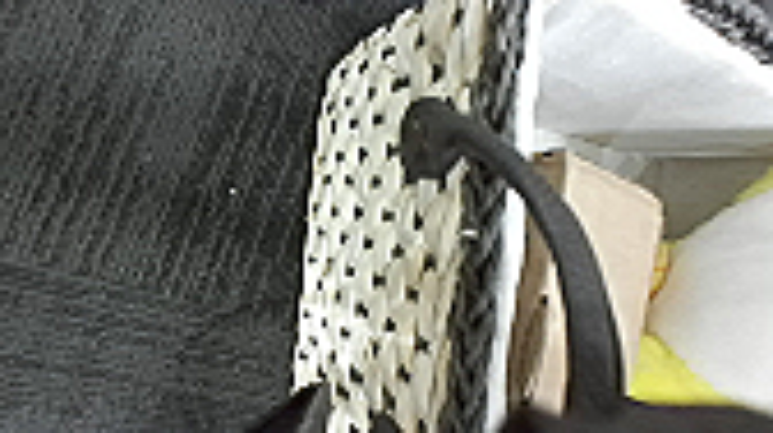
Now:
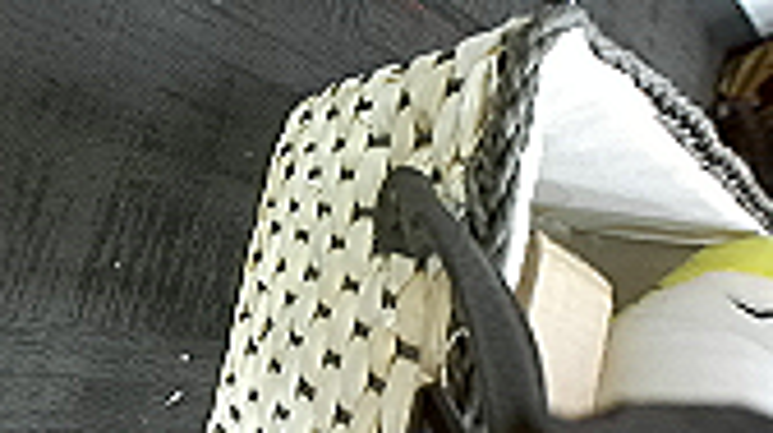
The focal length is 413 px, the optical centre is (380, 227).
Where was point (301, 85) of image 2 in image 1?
out of view
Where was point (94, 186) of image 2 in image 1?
[220, 50]
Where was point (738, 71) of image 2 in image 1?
out of view
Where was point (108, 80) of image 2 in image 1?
out of view
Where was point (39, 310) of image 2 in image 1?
[106, 257]
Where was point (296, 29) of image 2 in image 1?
out of view
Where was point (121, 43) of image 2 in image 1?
out of view
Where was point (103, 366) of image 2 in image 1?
[200, 373]
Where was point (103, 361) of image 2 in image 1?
[201, 365]
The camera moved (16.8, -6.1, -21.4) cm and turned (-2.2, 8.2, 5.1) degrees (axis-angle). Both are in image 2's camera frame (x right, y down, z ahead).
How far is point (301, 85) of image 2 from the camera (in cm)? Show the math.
Match in image 1: out of view, so can't triangulate
Estimated depth: about 57.6 cm
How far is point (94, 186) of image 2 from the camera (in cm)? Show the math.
Match in image 1: (220, 50)
Lens distortion: small
With the camera's turn undone = (220, 50) rotated by (2.2, -8.2, -5.1) degrees = (126, 36)
Parallax in y = 36 - 186 = -150 px
Pixels from centre = 36 - 227 = -191 px
Depth = (focal length * move down - pixels from centre * move ahead) / parallax = (413 * (-6.1) - (-191) * (-21.4)) / (-150) = (-2519.3 - 4087.4) / (-150) = -6606.7 / (-150) = 44.0 cm
